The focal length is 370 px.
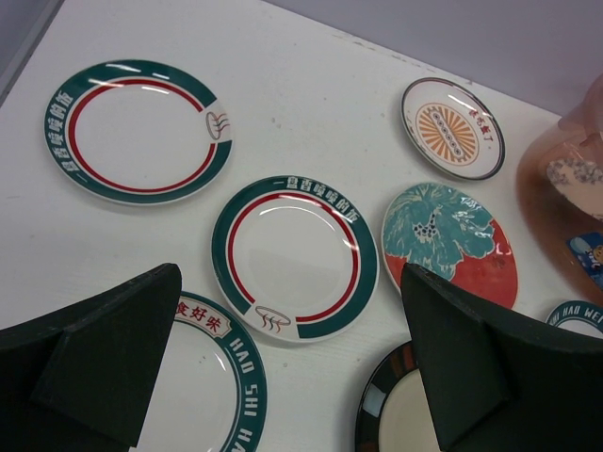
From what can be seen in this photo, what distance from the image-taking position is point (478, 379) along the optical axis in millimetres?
86

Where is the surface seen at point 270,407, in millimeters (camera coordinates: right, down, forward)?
(-33, 176, 365)

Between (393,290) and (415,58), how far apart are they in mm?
444

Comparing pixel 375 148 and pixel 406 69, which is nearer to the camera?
pixel 375 148

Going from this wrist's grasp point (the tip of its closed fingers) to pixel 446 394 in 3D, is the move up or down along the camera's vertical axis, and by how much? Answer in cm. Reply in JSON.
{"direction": "down", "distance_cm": 3.0}

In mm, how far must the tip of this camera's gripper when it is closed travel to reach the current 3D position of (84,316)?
77

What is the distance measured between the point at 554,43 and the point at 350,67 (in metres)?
0.35

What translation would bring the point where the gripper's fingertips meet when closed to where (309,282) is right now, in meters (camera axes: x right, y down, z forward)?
(0.012, 0.042, 0.274)

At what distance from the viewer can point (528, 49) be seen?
63.1 cm

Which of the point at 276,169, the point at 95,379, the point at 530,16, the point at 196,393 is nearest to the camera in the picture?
the point at 95,379

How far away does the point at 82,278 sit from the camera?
13.94 inches

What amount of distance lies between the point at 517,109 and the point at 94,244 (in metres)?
0.74

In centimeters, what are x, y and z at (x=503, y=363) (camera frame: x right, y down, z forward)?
(4.1, 2.7, 7.4)

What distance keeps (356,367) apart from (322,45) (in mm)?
489

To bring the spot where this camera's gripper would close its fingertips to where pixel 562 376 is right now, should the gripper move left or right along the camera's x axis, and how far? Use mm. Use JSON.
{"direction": "right", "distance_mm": 47}

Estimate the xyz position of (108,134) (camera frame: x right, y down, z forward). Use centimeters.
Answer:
(-22.2, -11.0, 41.5)

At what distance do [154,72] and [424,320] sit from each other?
46.3cm

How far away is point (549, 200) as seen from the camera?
0.55 meters

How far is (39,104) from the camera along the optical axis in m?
0.41

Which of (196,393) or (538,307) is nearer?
(196,393)

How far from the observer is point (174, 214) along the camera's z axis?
0.41 meters

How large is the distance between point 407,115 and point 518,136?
0.25 meters

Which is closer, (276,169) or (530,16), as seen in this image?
(276,169)

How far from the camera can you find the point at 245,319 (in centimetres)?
36.8

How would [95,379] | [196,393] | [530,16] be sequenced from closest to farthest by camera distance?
[95,379], [196,393], [530,16]

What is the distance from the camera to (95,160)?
39.8cm

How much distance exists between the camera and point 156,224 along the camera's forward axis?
397 millimetres
